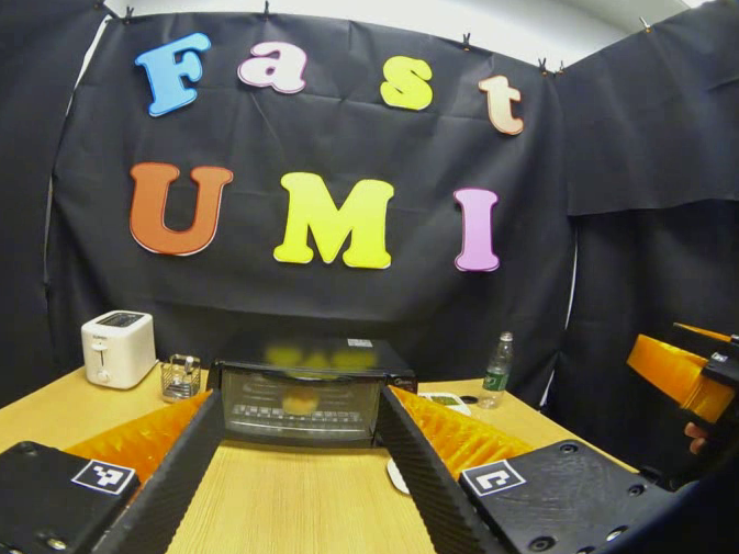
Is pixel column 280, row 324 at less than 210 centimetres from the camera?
Yes.
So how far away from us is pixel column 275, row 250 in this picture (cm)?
Maybe 88.5 centimetres.
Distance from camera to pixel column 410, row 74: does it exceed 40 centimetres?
Yes.
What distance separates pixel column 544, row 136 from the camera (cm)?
That's 103.1 centimetres.
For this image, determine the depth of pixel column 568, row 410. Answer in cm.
Somewhere near 93.6 centimetres.
